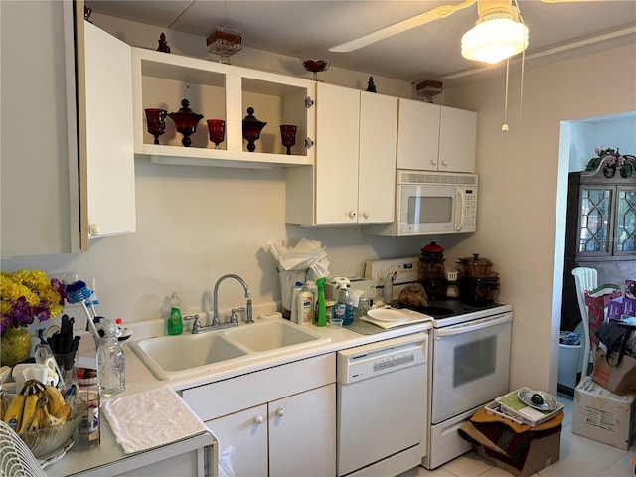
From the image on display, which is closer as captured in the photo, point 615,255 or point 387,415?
point 387,415

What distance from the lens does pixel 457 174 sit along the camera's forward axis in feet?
9.64

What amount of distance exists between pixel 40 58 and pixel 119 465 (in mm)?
1021

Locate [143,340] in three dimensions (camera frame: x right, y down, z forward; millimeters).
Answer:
(-858, 501, 2107)

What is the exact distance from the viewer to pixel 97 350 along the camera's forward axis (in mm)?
1518

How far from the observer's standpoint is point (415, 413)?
2393mm

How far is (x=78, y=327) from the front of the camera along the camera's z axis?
1.98 metres

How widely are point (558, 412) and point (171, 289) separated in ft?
7.65

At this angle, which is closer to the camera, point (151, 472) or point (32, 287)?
point (151, 472)

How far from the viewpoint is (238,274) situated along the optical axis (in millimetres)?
2459

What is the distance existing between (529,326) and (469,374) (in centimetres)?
54

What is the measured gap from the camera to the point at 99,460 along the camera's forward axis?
1149 millimetres

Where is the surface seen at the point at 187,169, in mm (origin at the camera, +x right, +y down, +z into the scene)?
(-684, -361, 2240)

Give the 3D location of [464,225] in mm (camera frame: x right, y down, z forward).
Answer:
(1028, -94, 3004)

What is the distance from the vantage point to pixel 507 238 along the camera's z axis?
114 inches

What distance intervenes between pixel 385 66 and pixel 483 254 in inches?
57.9

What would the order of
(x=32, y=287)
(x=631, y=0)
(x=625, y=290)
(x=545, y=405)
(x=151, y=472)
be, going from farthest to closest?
(x=625, y=290) > (x=545, y=405) > (x=631, y=0) > (x=32, y=287) > (x=151, y=472)

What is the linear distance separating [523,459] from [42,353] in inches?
94.5

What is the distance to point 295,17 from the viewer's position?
2.03 metres

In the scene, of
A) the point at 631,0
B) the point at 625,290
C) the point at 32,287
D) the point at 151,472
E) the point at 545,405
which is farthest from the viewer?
the point at 625,290

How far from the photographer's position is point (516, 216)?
2842 mm

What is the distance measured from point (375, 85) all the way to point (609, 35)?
1.32 metres

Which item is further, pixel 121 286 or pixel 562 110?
pixel 562 110
